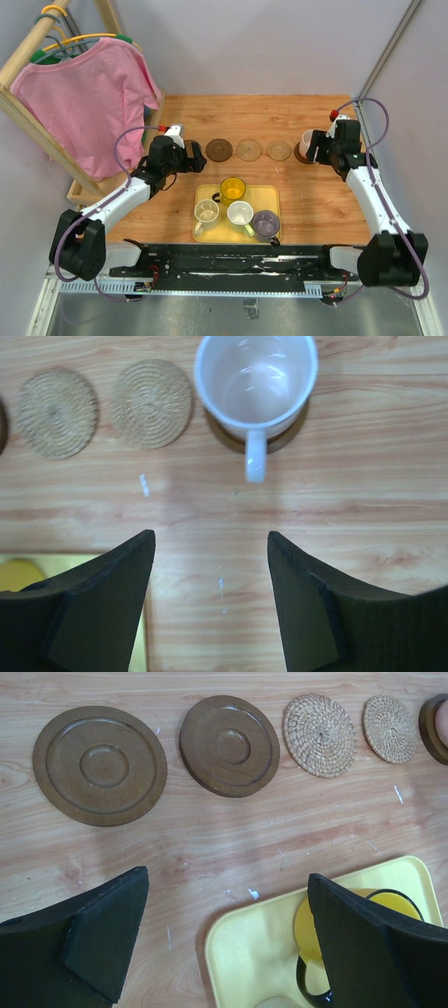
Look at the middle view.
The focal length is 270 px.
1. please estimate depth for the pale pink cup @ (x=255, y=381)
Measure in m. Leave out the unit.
0.283
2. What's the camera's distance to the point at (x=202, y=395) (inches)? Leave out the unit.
8.0
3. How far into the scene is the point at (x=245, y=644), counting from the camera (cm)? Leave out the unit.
30.8
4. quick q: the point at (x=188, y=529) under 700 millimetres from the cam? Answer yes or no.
yes
